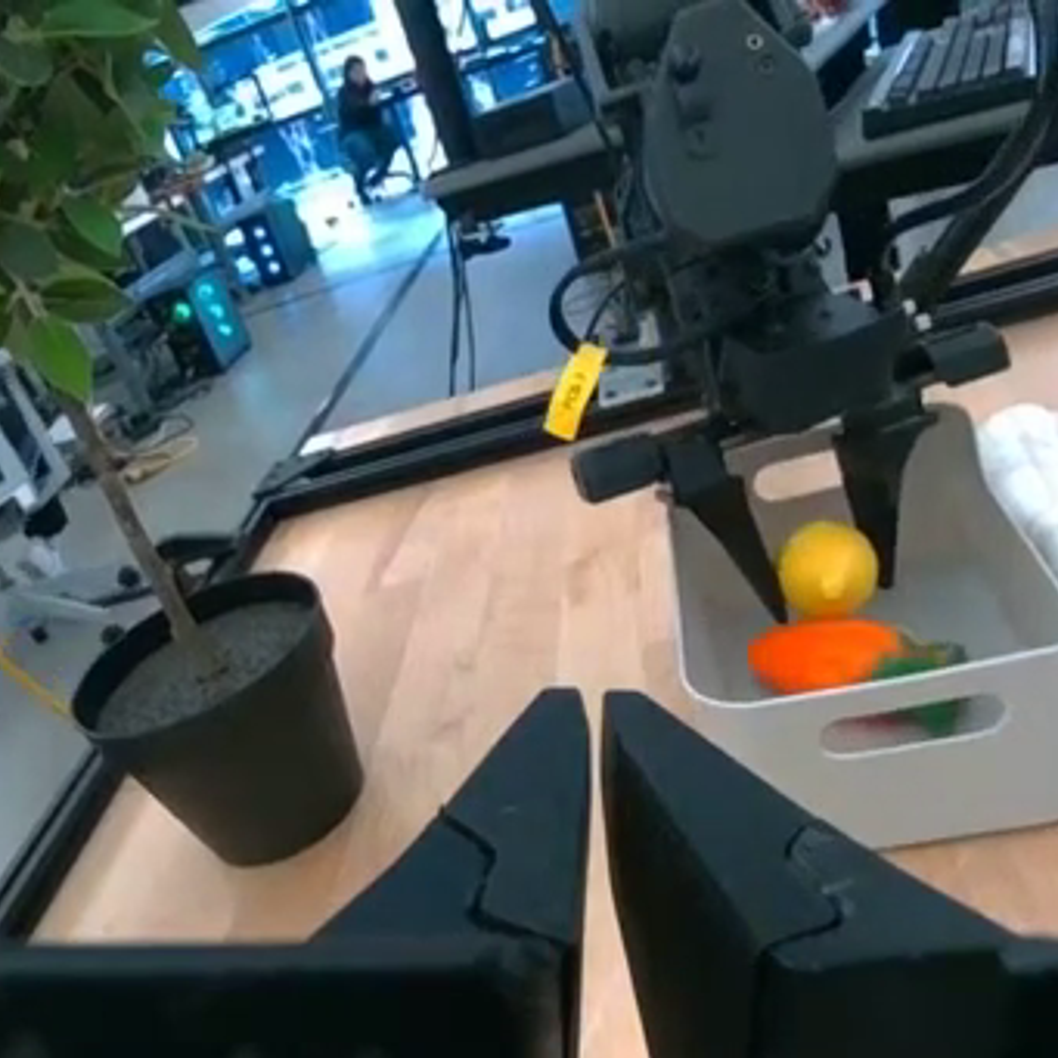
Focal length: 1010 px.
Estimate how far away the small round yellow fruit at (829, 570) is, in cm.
41.0
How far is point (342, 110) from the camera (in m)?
4.745
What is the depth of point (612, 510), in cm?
65.4
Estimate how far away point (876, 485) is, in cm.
42.7
